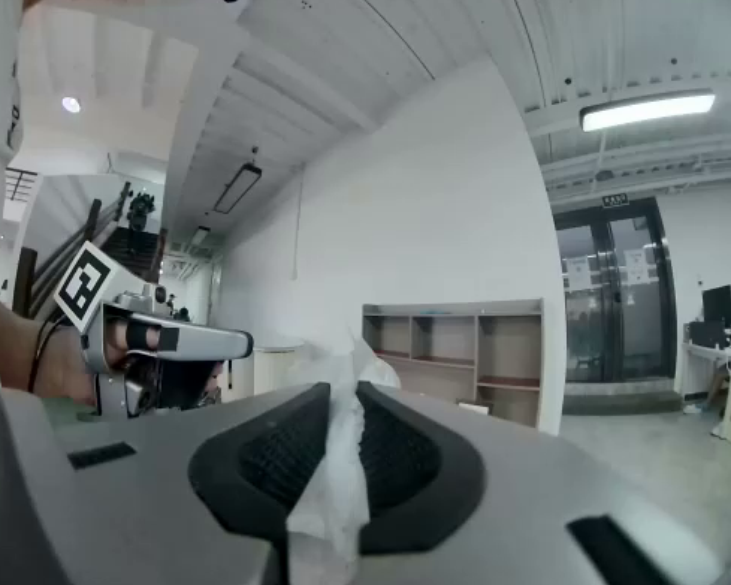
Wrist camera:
Of pixel (389, 412) and pixel (543, 174), the one nearer the lens is pixel (389, 412).
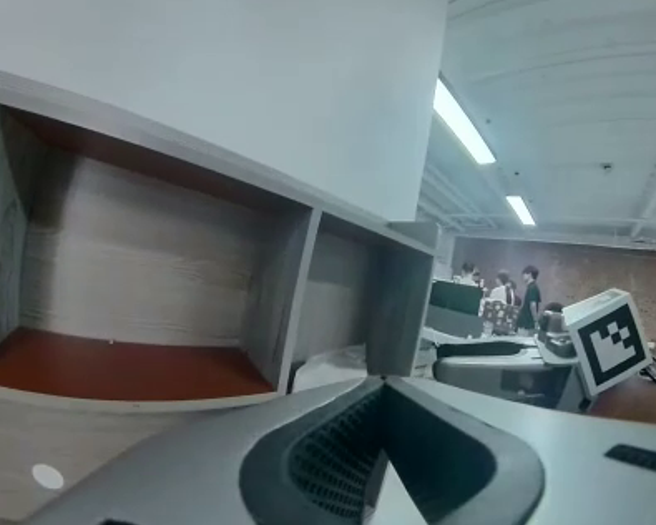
Of pixel (198, 153) and pixel (259, 294), the one nearer the lens is pixel (198, 153).
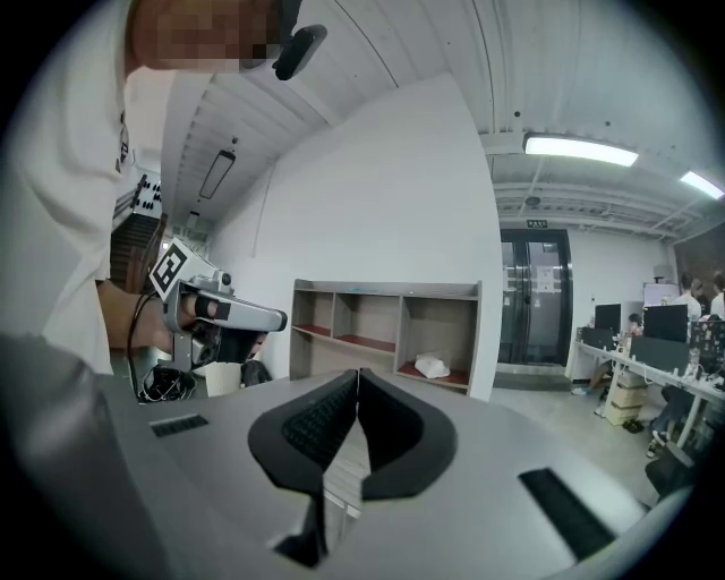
Of pixel (457, 253) and pixel (510, 330), the one nearer the lens is pixel (457, 253).
